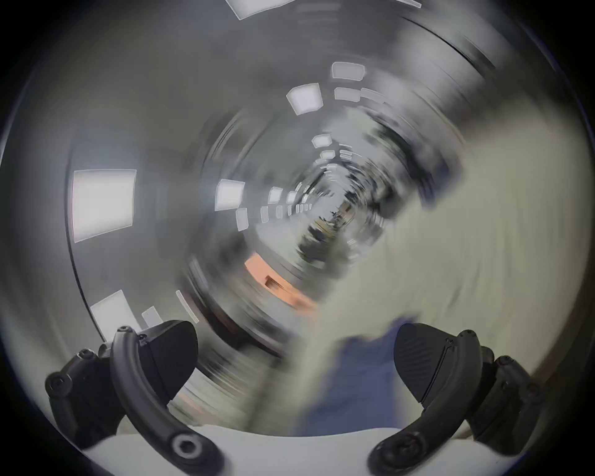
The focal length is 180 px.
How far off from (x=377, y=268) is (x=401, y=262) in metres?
0.188

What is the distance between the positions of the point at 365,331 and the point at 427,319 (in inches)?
10.31

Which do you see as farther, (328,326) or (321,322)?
(321,322)

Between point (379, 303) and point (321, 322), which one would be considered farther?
point (321, 322)

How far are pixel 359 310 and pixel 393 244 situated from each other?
1.231 ft

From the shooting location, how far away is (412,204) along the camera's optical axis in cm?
89.3

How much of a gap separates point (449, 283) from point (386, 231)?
74.6 centimetres

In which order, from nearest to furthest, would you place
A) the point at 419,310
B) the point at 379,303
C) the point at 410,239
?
1. the point at 419,310
2. the point at 379,303
3. the point at 410,239

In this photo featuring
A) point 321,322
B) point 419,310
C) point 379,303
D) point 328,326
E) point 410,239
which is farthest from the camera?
point 321,322

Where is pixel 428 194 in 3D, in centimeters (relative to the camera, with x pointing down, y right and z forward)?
(-23.2, 68.1, 73.6)

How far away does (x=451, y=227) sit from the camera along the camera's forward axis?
429 millimetres

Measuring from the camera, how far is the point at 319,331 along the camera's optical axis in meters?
0.915

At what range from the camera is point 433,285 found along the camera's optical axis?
36.6 cm

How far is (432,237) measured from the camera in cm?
51.1

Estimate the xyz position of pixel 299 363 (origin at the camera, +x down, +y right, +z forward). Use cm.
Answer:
(70.5, 1.0, 84.0)

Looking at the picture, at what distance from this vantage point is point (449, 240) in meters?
0.408

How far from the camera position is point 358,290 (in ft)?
2.691

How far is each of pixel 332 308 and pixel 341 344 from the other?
1.249ft

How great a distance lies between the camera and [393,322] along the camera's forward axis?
1.394 feet

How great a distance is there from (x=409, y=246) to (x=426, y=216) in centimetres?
18.2

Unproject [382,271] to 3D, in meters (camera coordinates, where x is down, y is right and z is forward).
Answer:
(0.147, 0.380, 0.721)

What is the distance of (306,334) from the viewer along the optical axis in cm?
106.8
